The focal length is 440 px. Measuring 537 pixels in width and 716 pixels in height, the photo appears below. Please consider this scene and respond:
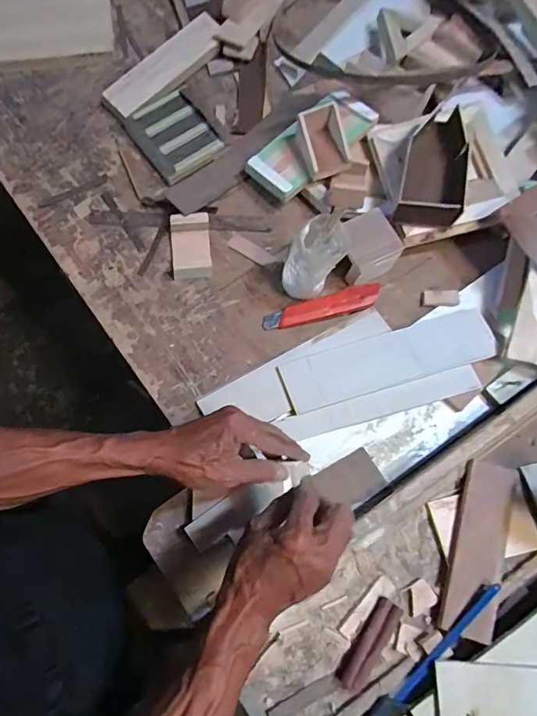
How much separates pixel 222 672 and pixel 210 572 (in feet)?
0.574

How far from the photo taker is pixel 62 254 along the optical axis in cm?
58.3

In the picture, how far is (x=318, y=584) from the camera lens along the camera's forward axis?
350 millimetres

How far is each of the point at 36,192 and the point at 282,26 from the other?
1.484ft

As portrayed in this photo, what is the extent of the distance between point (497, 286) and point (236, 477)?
45.8 cm

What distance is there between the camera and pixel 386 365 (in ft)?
1.886

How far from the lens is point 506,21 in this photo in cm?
73.1

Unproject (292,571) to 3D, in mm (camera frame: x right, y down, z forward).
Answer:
(17, 175, 336)

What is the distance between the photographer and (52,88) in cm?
66.1

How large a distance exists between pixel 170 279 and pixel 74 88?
345 millimetres

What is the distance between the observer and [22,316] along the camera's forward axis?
4.472 ft

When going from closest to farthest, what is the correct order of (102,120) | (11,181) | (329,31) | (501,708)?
1. (501,708)
2. (11,181)
3. (102,120)
4. (329,31)

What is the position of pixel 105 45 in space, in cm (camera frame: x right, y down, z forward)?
(-25.7, -45.9, 70.4)

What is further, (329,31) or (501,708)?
(329,31)

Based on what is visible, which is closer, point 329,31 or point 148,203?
point 148,203

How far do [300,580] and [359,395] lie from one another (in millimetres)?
268

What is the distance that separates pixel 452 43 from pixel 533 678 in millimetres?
813

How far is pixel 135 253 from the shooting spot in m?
0.600

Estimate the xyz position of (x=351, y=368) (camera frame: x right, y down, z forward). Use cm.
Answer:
(9.5, 2.3, 56.9)

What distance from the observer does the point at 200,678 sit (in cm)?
29.3

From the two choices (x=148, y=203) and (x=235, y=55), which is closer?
(x=148, y=203)

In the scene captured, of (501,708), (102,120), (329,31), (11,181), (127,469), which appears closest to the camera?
(127,469)

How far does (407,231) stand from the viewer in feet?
2.049
